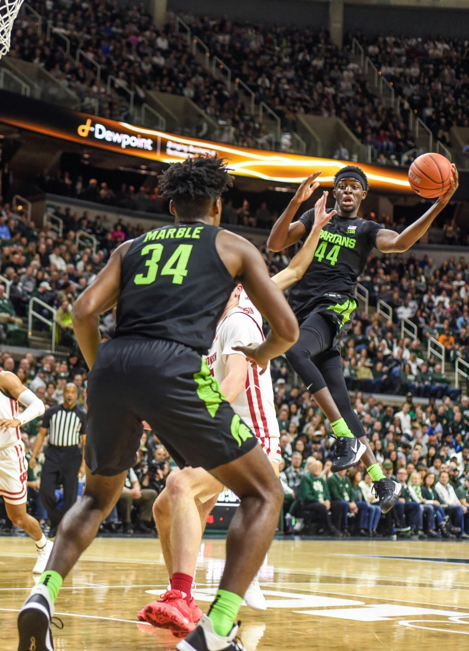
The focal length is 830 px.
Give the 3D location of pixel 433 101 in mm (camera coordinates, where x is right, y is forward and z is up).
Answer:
(7276, 30438, 8210)

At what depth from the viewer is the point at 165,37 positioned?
27.8 metres

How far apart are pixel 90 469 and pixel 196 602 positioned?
230 centimetres

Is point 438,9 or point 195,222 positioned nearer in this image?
point 195,222

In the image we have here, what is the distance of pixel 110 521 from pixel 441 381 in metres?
11.1

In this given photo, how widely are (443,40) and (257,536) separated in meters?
33.0

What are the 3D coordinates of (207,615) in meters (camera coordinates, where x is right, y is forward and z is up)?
(-0.10, 3.11, -1.08)

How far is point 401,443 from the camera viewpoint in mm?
17234

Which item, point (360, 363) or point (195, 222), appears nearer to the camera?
point (195, 222)

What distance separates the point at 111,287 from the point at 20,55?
831 inches

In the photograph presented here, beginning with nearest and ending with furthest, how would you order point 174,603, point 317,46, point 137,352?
point 137,352 < point 174,603 < point 317,46

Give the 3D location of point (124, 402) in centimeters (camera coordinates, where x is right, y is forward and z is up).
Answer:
(-43, 326, -30)

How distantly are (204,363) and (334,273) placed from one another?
3185 millimetres

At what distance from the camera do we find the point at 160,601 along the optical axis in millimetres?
4227

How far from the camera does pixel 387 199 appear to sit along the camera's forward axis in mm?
29203

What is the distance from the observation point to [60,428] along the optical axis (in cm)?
1086

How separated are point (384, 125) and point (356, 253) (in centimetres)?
2346

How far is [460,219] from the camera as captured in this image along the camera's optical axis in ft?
100

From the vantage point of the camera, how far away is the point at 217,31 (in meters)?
30.2

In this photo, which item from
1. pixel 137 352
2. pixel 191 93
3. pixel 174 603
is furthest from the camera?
pixel 191 93

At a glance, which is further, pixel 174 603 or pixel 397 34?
pixel 397 34

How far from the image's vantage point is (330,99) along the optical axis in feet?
94.8

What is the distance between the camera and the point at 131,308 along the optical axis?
3.39 meters
